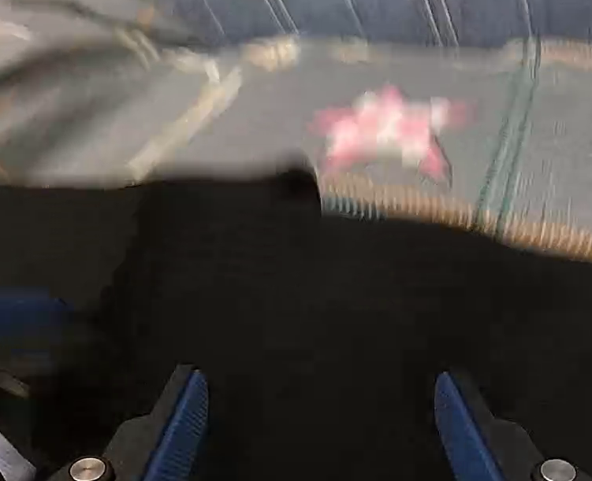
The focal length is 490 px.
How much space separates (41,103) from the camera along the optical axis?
37.8 centimetres

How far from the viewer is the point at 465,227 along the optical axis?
0.188 meters

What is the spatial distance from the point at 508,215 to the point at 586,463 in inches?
4.31

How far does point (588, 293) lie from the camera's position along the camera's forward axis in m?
0.147

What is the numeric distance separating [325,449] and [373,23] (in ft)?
1.200

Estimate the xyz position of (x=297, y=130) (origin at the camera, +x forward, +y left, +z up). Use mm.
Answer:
(286, -1, 66)

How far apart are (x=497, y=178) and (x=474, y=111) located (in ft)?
0.223

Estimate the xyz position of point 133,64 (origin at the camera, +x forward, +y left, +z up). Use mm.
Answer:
(438, 161, 173)

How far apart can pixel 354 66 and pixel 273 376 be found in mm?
270

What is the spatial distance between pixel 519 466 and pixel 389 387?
60mm

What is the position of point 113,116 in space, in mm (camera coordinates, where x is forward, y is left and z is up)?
(403, 164, 110)

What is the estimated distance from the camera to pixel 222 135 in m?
0.310

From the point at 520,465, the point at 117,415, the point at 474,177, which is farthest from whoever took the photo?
the point at 474,177

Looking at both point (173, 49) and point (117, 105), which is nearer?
point (117, 105)

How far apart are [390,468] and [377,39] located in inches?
14.55

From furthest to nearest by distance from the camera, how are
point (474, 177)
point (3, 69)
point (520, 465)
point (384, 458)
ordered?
point (3, 69) → point (474, 177) → point (384, 458) → point (520, 465)

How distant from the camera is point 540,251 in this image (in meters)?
0.168

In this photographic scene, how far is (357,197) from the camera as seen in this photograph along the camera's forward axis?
22.3cm

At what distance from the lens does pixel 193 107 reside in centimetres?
36.0

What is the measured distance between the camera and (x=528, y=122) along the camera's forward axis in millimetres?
238

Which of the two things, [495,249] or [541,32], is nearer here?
[495,249]

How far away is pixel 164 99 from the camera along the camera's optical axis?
1.287 ft

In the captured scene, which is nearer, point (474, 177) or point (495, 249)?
point (495, 249)
